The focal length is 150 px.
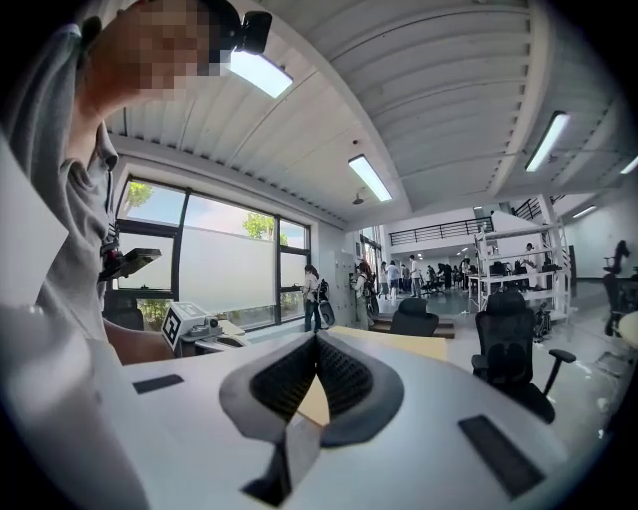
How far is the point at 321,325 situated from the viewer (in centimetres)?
277.0

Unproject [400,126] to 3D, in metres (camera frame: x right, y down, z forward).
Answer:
(0.951, -1.504, 1.344)

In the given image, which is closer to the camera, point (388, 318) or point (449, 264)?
point (388, 318)

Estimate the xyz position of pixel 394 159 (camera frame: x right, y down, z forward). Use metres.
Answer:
(1.117, -1.417, 1.909)

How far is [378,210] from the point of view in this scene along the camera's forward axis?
3.630 metres

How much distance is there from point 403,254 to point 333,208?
349.4cm

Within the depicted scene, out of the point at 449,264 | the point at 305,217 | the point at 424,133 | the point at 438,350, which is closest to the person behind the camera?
the point at 438,350

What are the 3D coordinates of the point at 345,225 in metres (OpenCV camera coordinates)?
(0.776, -0.865, 4.366)

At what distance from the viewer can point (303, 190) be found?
271.6cm

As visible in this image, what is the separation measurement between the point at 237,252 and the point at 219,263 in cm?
35.8

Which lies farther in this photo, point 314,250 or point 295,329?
point 314,250

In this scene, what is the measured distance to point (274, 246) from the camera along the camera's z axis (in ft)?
9.591

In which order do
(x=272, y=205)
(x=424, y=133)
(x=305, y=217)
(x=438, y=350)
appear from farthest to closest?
(x=305, y=217) → (x=272, y=205) → (x=424, y=133) → (x=438, y=350)

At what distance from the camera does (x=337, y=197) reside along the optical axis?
3009mm

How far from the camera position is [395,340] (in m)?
1.007

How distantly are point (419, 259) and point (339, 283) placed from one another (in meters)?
4.065

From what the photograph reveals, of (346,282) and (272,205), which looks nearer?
(272,205)

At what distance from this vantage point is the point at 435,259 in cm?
497.2

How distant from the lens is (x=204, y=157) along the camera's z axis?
158.5cm

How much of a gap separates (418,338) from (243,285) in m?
2.495

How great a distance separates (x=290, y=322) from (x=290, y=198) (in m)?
2.462

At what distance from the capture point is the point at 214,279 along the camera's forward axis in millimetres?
2019

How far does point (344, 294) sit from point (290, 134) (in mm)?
3061
